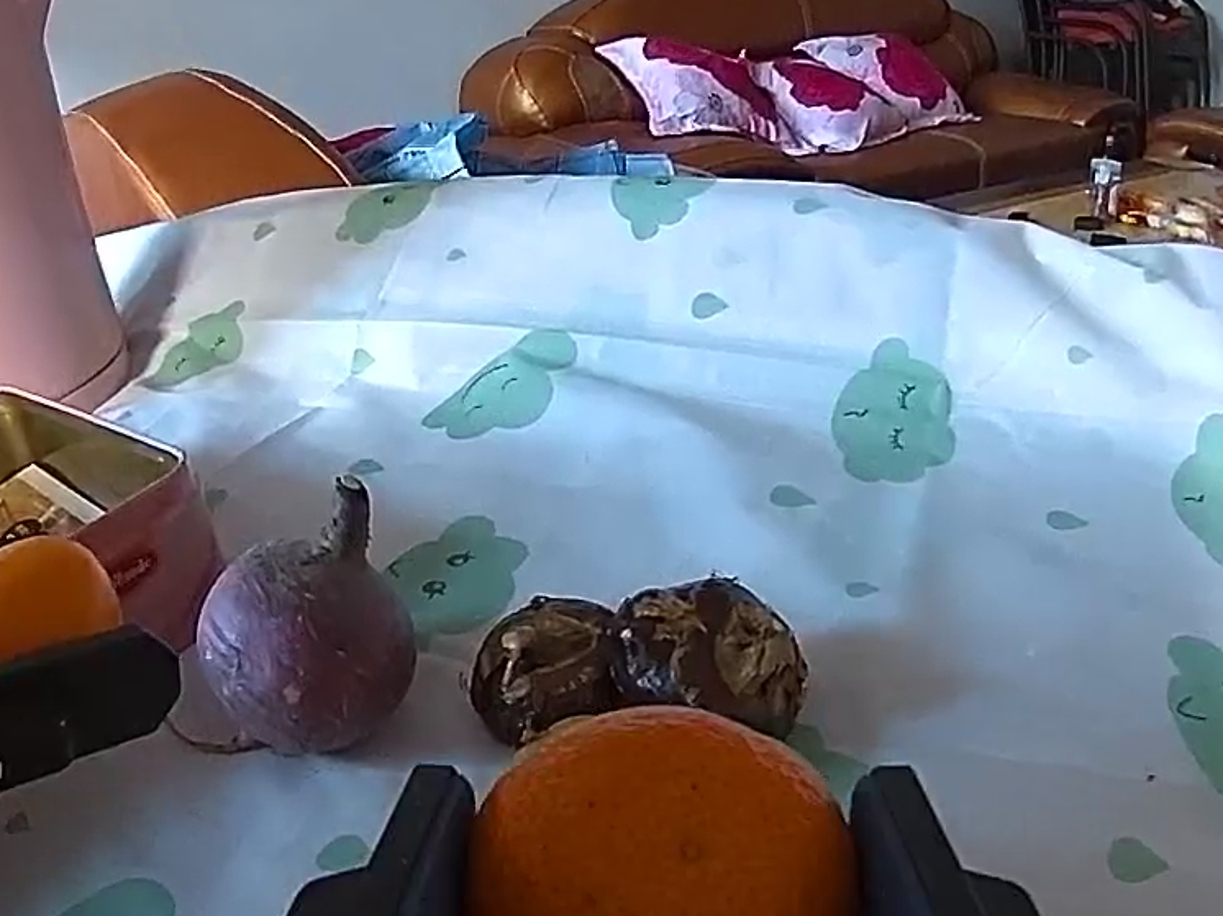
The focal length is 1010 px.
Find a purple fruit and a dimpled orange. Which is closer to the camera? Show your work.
Purple fruit: pixel (302, 633), depth ≈ 20.3 cm
Dimpled orange: pixel (658, 900), depth ≈ 10.1 cm
Comparison: 10.1 < 20.3
Closer to the camera: dimpled orange
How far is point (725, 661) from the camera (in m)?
0.206
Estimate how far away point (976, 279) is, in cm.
34.8
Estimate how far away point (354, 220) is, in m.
0.445
